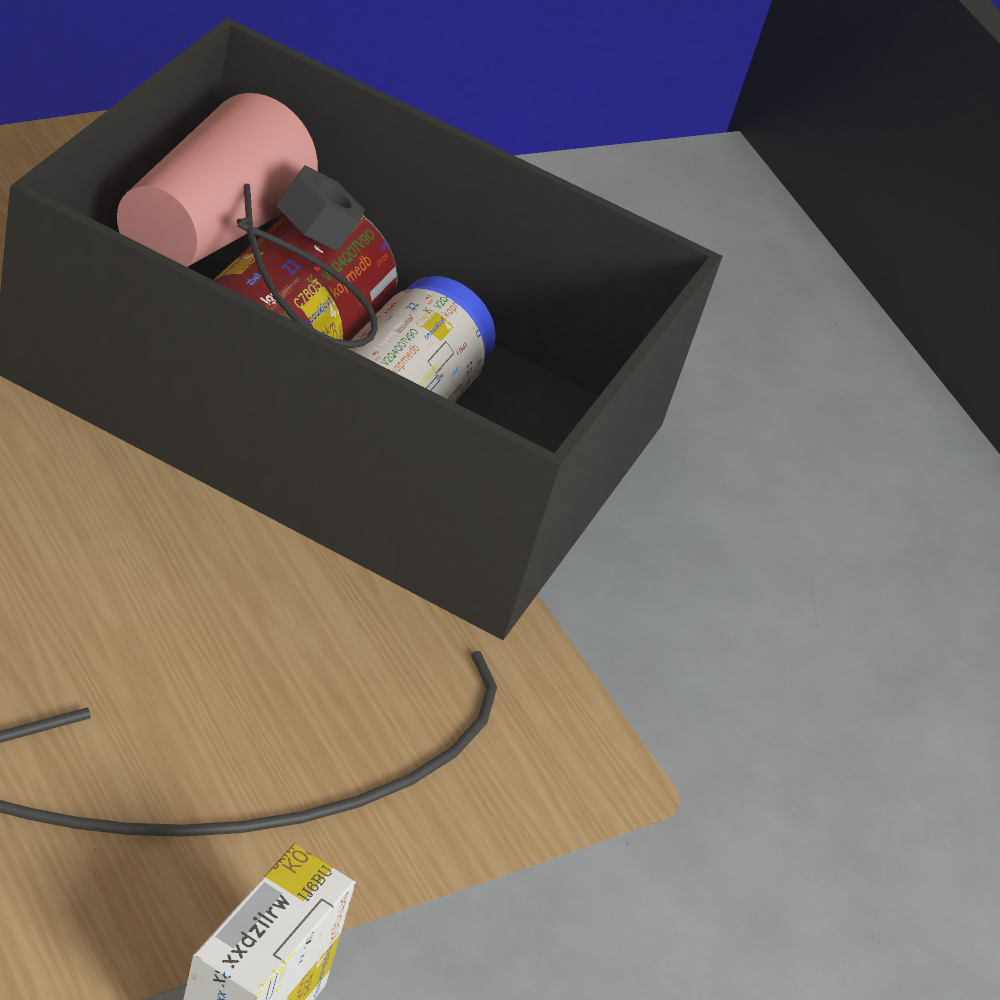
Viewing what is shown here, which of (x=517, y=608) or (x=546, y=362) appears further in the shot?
(x=546, y=362)

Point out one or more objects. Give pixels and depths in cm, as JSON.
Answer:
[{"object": "nut", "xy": [320, 208], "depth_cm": 119.3}, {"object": "cup", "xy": [215, 178], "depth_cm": 119.7}]

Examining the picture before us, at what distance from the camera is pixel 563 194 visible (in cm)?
123.5

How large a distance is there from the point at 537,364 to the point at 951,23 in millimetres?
301

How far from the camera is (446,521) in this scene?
1129 millimetres

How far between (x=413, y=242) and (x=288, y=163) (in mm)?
94

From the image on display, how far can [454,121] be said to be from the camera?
8.701 ft

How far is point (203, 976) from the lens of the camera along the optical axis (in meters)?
0.906

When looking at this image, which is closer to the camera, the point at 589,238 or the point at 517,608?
the point at 517,608

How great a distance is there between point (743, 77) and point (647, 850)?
190.3cm

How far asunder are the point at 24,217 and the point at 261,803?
12.22 inches

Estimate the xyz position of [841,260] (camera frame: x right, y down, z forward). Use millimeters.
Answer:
(209, -147, 1448)

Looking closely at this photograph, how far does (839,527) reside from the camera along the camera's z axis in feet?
4.172

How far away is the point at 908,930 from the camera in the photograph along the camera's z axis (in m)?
1.083

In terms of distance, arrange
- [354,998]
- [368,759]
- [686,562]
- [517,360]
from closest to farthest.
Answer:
[354,998] < [368,759] < [686,562] < [517,360]

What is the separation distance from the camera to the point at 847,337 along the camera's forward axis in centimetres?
139.4

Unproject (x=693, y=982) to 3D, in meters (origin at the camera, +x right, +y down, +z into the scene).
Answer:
(0.085, 0.211, 1.036)

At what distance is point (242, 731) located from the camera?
1.081 m
